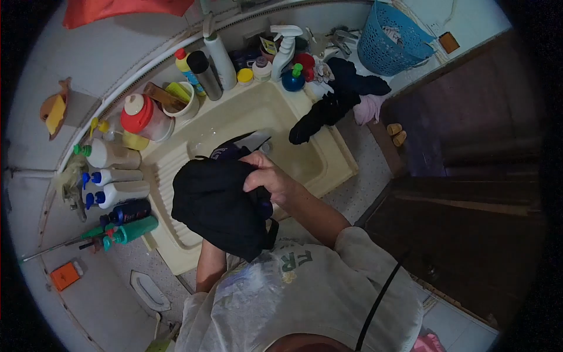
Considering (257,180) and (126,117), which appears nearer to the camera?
(257,180)

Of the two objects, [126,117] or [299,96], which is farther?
[299,96]

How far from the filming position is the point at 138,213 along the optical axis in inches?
18.15

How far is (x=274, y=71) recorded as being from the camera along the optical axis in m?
0.53

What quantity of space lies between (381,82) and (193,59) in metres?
0.73

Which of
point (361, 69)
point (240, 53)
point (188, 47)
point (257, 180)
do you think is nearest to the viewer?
point (257, 180)

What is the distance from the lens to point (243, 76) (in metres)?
0.56

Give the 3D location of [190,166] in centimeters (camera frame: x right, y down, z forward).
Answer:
(-13.7, -0.9, 25.6)

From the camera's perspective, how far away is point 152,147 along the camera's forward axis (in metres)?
0.55

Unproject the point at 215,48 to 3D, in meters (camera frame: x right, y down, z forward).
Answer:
(-0.163, -0.325, 0.368)

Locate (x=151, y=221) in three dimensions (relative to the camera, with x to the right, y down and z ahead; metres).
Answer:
(-0.446, 0.171, 0.502)

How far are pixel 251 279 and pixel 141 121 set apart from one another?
48.6 centimetres

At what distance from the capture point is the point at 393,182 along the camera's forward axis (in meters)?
1.39

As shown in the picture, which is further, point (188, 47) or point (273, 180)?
point (188, 47)

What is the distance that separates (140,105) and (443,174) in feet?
8.20

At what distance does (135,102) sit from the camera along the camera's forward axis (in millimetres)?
356

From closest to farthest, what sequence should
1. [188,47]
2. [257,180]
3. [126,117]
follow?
[257,180] → [126,117] → [188,47]

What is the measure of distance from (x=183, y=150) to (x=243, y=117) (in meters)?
0.35

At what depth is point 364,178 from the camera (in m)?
1.38

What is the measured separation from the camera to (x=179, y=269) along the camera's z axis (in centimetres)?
54.3

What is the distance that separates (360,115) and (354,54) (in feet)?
1.16

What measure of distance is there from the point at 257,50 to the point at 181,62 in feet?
0.87

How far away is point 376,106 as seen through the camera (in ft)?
2.19
